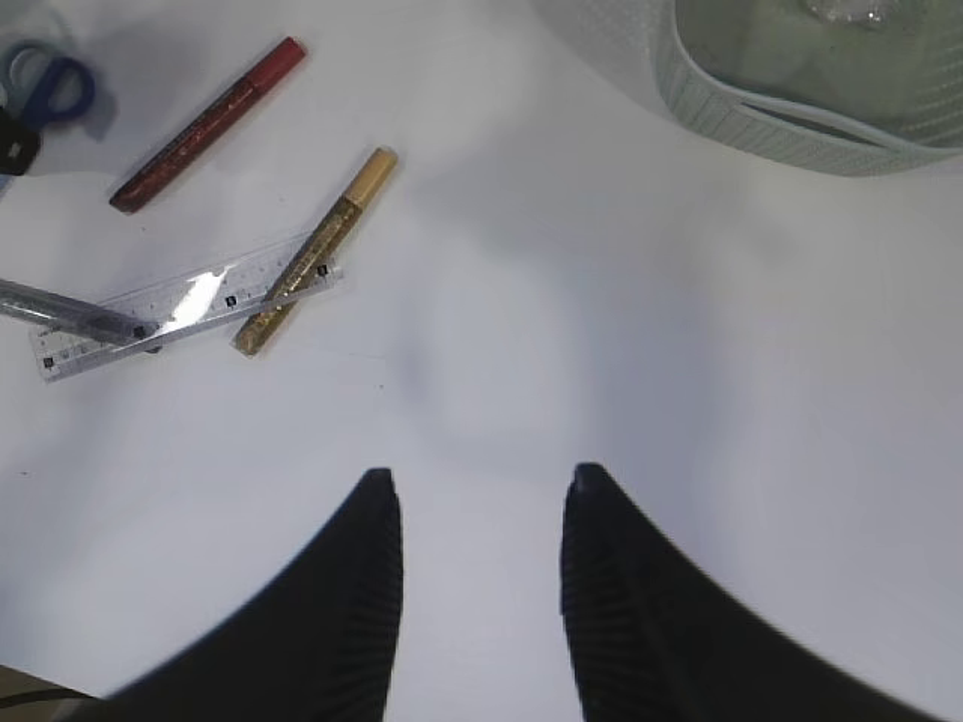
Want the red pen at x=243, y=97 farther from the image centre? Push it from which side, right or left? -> right
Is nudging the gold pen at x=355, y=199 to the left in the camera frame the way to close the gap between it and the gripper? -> no
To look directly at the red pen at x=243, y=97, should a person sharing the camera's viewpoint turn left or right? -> left
